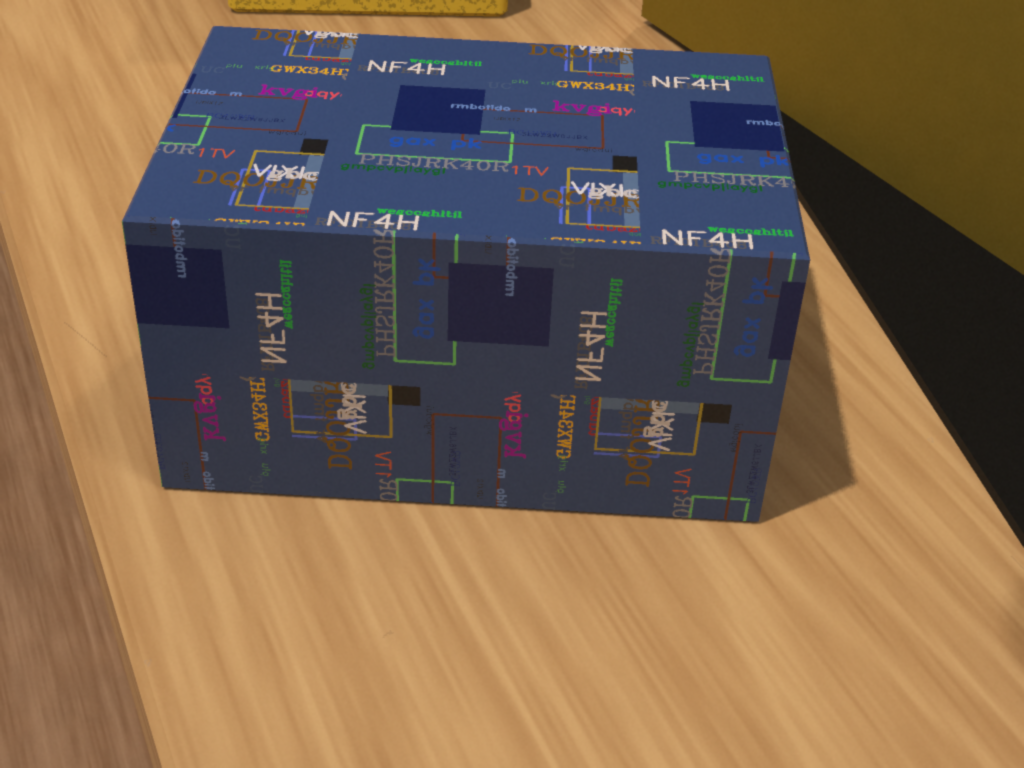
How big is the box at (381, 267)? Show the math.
Physical size ~ 12.1 cm
Endpoints: (126, 253), (803, 291)
Apparent size = sqrt((803 - 126)**2 + (291 - 253)**2) = 678 px
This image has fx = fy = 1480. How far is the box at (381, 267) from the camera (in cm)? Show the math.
Depth = focal length * physical size / apparent size = 1480 * 12.1 / 678 = 26.4 cm
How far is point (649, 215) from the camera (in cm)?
26.6
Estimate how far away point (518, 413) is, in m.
0.283
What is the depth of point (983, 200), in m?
0.373
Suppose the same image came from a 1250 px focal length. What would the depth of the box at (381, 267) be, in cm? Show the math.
Depth = focal length * physical size / apparent size = 1250 * 12.1 / 678 = 22.3 cm
